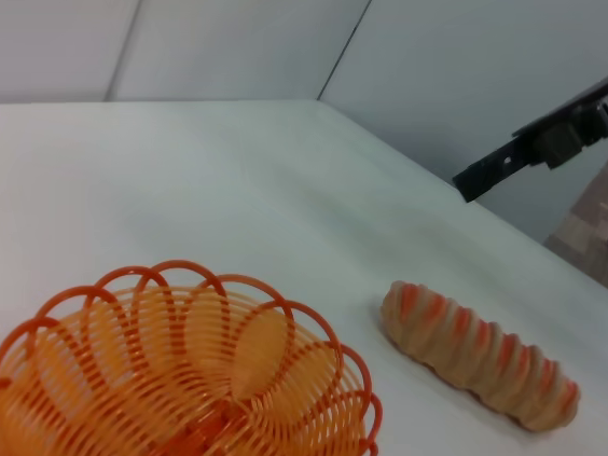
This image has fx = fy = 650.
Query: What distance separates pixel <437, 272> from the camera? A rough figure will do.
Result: About 57 cm from the camera.
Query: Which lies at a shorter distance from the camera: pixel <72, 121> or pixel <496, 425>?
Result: Pixel <496, 425> is in front.
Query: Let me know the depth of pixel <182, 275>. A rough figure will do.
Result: I'd estimate 38 cm.
